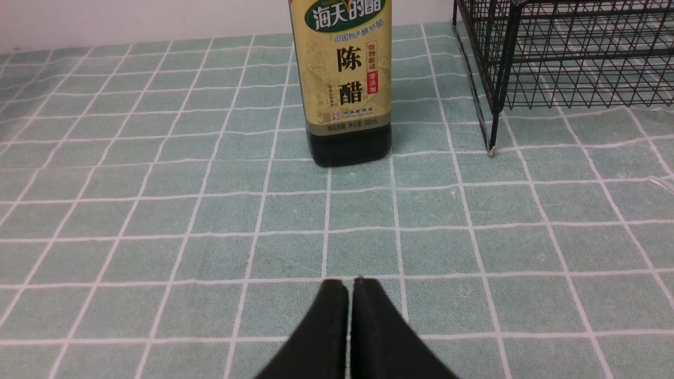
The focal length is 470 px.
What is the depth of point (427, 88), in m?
0.448
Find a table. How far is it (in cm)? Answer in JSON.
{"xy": [158, 210], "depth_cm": 34.5}
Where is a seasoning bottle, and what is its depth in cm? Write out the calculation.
Position in the image: (345, 89)
Edge pixels: (300, 83), (390, 83)
Size in pixels = 390 − 300 = 90 px
Real size ≈ 6.2 cm
Distance = focal length × real size / size in pixels = 470 × 6.2 / 90 = 32.4 cm
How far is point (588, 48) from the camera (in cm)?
48.6
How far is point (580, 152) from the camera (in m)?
0.365
